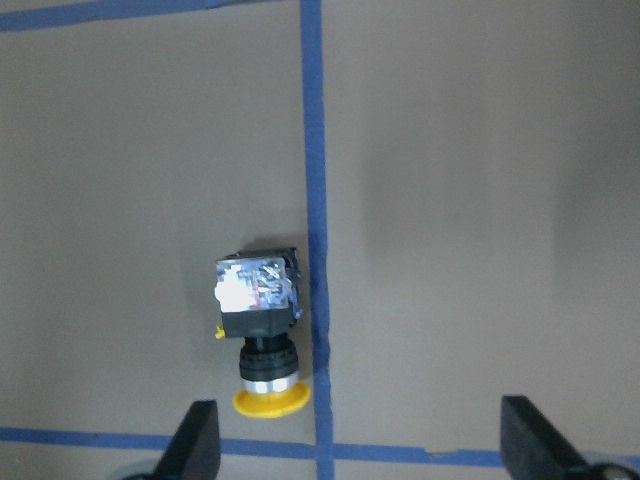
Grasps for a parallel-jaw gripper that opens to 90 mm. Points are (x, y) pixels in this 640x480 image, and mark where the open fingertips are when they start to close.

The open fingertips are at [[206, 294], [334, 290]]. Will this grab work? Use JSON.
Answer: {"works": true}

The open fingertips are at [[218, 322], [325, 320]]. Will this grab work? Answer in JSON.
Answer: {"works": true}

